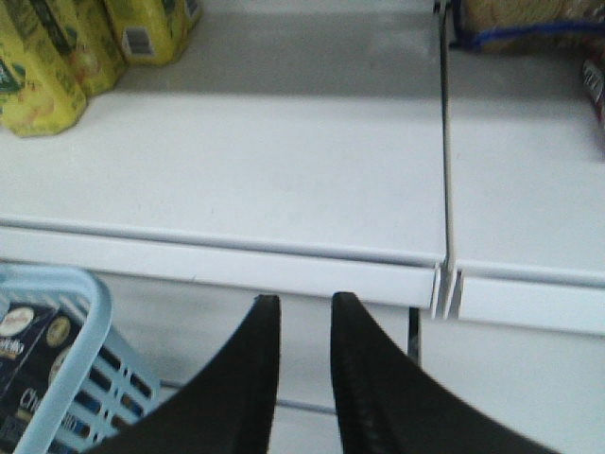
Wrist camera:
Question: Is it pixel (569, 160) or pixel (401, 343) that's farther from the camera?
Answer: Pixel (401, 343)

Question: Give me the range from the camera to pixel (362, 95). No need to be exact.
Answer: Around 16 inches

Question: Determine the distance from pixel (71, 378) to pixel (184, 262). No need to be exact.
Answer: Around 4 inches

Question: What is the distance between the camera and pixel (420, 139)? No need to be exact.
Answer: Around 14 inches

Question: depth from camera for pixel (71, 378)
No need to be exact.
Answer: Around 12 inches

